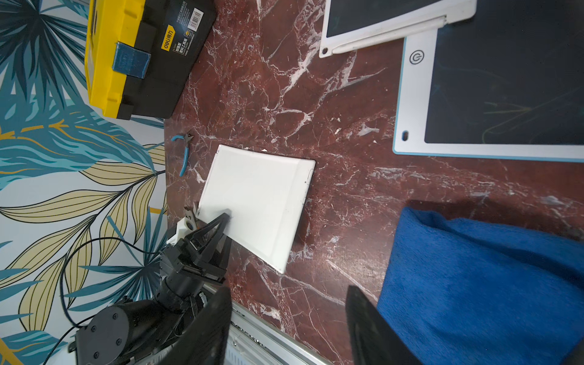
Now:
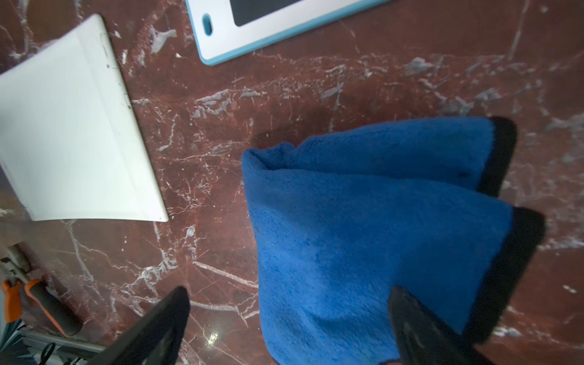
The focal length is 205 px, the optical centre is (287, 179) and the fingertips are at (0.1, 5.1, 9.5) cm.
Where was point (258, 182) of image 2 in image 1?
[417, 230]
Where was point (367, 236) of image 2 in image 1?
[490, 288]
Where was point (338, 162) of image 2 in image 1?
[484, 240]
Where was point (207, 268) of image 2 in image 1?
[336, 267]
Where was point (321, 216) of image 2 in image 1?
[460, 264]
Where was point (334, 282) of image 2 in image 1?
[456, 308]
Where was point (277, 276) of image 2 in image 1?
[401, 292]
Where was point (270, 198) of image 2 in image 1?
[420, 241]
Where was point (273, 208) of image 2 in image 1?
[420, 248]
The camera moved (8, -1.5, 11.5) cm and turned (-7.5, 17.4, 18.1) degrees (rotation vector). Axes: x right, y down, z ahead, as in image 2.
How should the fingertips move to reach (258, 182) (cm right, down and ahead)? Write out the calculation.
In image 1: (417, 230)
Lens distortion: small
Without the rotation = (417, 230) rotated by (7.5, -17.4, -18.1) degrees = (346, 170)
Shift in x = 346 − 258 = 88 px
Pixels from centre = 346 − 287 = 59 px
Depth = (focal length × move right − pixels from centre × move ahead) / shift = (205 × 8 − 59 × 11.5) / 88 = (1640 − 678.5) / 88 = 961.5 / 88 = 10.9 cm
Right of the camera = (x − centre x) × depth / focal length = (258 − 287) × 10.9 / 205 = -1.5 cm
Down from the camera = (y − centre y) × depth / focal length = (182 − 179) × 10.9 / 205 = 0.2 cm
Offset = (right, down, depth) − fingertips = (-1.5, 0.2, 10.9) − (0.1, 5.1, 9.5) = (-1.6, -4.9, 1.4) cm
Would the fingertips close on that exact spot? no
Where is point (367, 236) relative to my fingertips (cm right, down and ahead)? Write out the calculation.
In image 1: (490, 288)
Lens distortion: small, but non-square pixels can throw off triangulation
Estimated depth ≈ 9.7 cm
Right of the camera ≈ 3.8 cm
Down from the camera ≈ 2.5 cm
Offset = (right, down, depth) − fingertips = (3.8, 2.5, 9.7) − (0.1, 5.1, 9.5) = (3.7, -2.6, 0.2) cm
Would the fingertips close on that exact spot? no
